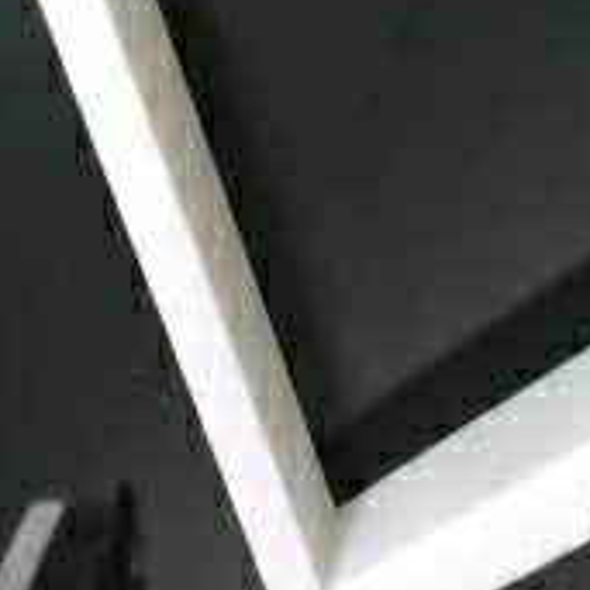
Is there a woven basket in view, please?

No, there isn't.

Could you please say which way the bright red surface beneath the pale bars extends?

The surface beneath the pale bars is actually dark grey or black, not red, and it extends across most of the view.

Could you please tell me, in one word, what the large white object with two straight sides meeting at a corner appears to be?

Frame

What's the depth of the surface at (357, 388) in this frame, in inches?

Roughly 8.6 inches

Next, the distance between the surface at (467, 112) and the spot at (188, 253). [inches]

Roughly 3.9 inches

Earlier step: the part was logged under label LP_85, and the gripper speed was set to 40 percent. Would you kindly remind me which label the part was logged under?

It was LP_85.

